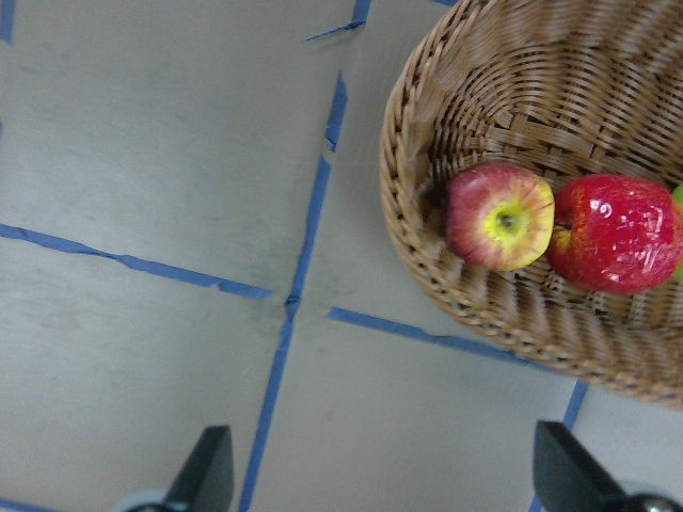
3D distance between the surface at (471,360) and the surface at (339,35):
25.9 cm.
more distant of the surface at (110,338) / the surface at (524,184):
The surface at (110,338).
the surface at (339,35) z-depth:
33.9 cm.
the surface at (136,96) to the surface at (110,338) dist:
18.6 cm.
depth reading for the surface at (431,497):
41.2 cm.
